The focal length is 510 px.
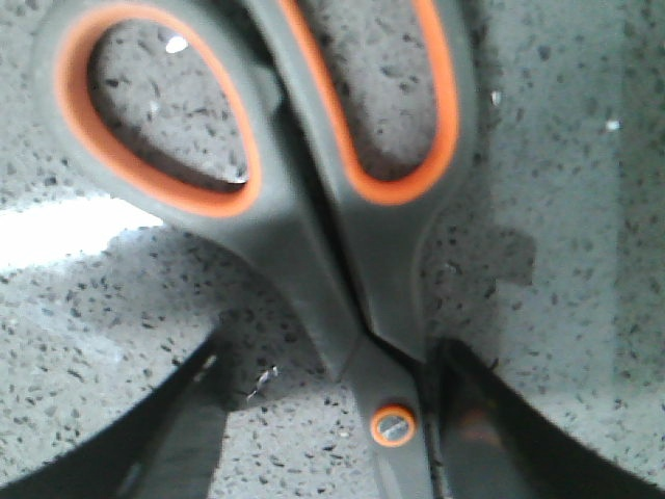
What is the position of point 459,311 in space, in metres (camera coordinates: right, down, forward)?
(0.029, 0.017, 0.121)

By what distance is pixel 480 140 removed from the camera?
10.8 cm

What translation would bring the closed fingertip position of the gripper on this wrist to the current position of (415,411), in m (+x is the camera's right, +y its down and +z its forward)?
(0.018, 0.009, 0.003)

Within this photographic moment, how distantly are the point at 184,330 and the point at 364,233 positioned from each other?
50 mm

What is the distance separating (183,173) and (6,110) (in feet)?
0.120

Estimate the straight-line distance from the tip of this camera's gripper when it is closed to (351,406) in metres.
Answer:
0.016

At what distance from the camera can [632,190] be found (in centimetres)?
11.3

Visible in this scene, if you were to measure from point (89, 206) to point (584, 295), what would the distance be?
0.114m

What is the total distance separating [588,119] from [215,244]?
0.084 metres

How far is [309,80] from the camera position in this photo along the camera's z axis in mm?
95

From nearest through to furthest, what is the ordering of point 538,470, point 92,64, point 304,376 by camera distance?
point 538,470 → point 92,64 → point 304,376

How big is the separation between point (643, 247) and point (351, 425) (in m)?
0.082

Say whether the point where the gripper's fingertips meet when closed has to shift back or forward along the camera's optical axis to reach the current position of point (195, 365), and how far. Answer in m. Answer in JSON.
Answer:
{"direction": "back", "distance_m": 0.018}

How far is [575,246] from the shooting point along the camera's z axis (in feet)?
0.384

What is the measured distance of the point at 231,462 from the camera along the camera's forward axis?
0.133 metres

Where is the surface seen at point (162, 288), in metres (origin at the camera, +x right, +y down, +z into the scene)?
(-0.040, 0.011, 0.117)

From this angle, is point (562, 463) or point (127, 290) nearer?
point (562, 463)

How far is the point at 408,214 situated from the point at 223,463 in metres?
0.083

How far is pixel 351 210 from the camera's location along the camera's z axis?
0.102 m

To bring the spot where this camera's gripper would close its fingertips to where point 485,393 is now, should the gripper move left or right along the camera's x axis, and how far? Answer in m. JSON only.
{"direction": "right", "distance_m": 0.026}

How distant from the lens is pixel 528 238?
4.57 inches

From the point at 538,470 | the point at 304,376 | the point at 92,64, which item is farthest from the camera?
the point at 304,376

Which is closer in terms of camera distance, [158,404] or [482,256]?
[158,404]

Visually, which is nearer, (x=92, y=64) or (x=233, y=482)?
(x=92, y=64)

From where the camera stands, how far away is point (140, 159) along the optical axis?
0.105 metres

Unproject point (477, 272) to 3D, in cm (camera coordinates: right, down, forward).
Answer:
(3.3, 0.8, 11.8)

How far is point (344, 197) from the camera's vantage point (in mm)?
101
